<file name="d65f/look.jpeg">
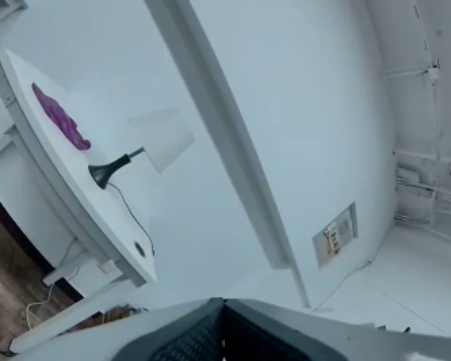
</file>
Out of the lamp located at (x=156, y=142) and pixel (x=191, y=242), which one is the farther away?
Pixel (x=191, y=242).
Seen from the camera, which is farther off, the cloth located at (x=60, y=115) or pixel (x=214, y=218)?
Pixel (x=214, y=218).
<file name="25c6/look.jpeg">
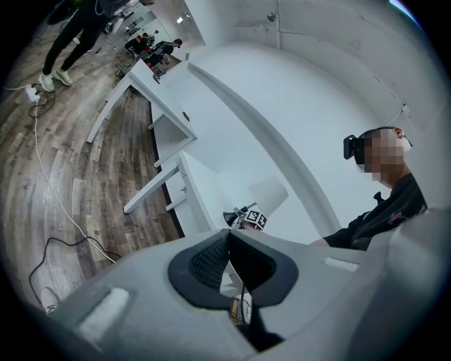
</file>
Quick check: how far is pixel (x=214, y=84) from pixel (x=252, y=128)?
125.9 centimetres.
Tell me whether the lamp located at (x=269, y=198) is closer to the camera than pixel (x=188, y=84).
Yes.
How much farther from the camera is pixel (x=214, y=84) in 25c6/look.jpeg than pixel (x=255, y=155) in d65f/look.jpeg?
35.1 centimetres.
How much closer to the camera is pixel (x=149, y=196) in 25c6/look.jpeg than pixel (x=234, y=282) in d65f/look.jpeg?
43.6 centimetres.
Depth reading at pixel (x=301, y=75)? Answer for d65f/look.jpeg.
117.8 centimetres.
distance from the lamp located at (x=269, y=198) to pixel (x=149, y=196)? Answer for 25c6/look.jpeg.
116.8 centimetres.
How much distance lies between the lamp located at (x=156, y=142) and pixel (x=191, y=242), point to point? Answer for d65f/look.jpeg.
80.3 centimetres.
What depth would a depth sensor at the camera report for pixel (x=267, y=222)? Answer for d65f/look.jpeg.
144.5 centimetres.
